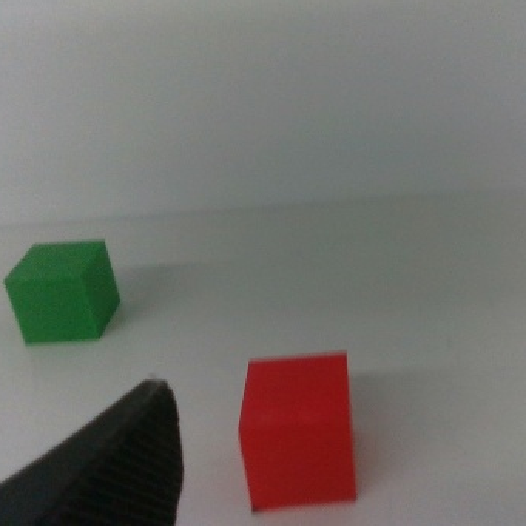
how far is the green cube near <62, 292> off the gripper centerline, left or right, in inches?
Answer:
left: 7.7 in
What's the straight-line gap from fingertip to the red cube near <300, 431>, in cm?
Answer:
19.5 cm
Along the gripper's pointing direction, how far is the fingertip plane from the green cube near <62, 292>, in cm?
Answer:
31.1 cm
